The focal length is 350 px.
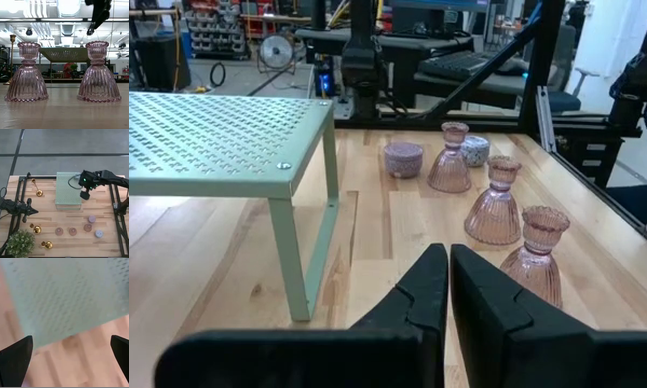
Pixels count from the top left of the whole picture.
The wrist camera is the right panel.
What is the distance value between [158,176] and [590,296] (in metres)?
0.378

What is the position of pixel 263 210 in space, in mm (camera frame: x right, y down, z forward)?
(-157, 21, 456)

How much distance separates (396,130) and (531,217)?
0.497 m

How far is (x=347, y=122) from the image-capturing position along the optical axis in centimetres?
75.0

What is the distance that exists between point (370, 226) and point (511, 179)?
17.6cm

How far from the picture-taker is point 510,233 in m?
0.398

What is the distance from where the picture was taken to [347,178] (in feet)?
1.787

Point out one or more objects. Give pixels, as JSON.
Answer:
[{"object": "glass holders", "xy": [495, 203]}]

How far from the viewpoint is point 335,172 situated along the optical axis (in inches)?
17.68

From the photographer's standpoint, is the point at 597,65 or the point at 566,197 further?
the point at 597,65

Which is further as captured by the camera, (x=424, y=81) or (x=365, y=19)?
(x=424, y=81)

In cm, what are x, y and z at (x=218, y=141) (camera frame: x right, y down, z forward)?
(-13.6, -4.2, 29.3)

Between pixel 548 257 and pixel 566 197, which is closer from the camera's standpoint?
pixel 548 257

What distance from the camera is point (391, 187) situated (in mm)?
522

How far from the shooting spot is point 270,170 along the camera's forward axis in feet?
0.814

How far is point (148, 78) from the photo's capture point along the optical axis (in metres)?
3.482

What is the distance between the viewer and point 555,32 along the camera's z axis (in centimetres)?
67.0

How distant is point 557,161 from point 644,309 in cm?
37.0
